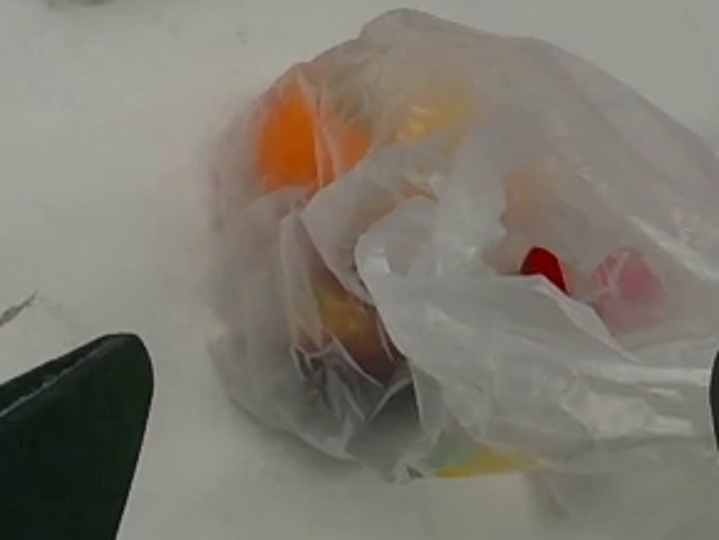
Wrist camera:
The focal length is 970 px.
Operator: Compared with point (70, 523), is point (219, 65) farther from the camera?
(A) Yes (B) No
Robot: (A)
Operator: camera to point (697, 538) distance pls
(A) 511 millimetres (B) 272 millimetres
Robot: (A)
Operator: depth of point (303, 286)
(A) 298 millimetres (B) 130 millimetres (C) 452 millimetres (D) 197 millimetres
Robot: (C)
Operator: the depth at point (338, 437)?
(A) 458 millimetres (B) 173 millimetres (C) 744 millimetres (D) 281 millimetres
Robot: (A)
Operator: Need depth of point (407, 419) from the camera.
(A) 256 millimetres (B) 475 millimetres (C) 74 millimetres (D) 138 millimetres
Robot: (B)
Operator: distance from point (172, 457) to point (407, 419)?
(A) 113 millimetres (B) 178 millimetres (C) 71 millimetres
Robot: (A)
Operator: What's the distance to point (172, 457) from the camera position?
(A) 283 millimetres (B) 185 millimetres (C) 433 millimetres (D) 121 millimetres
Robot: (C)
